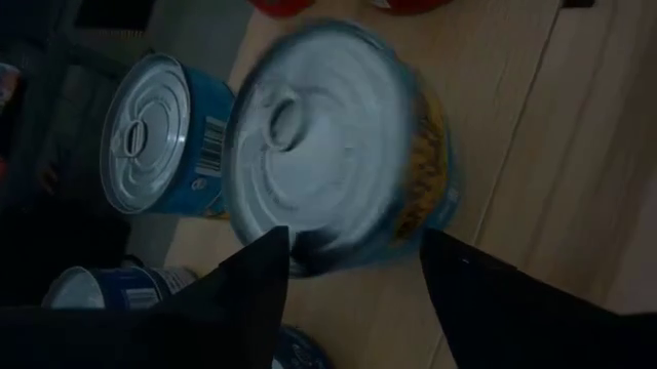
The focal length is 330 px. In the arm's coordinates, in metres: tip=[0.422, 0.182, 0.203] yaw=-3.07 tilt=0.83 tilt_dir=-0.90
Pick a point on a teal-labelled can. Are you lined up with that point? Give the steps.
Teal-labelled can: at (339, 154)
Spot straight below the gripper: (361, 245)
Error right in the image ≈ 0.000 m
Error up in the image ≈ 0.027 m
Image right, in the arm's axes = (cos(yaw), sin(yaw)) = (cos(-3.07), sin(-3.07)) = (-0.997, -0.072)
Image up, in the arm's axes = (-sin(yaw), cos(yaw)) = (0.072, -0.997)
Move = error right × image right + error up × image up = 0.000 × (-0.997, -0.072) + 0.027 × (0.072, -0.997) = (0.002, -0.027) m
Goal = tip + move = (0.422, 0.182) + (0.002, -0.027) = (0.424, 0.155) m
Distance to move = √(0.002² + (-0.027)²) = 0.027 m
Lined up (within 0.02 m)? 0.027 ≥ 0.02, so no
